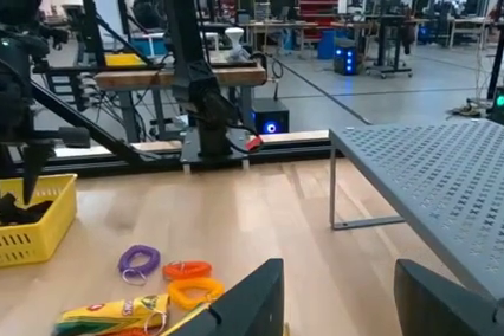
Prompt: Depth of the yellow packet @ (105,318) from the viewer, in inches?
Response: 13.5 in, roughly.

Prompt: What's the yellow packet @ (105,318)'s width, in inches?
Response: Something like 1.1 in.

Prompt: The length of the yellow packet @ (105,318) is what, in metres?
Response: Somewhere around 0.098 m.

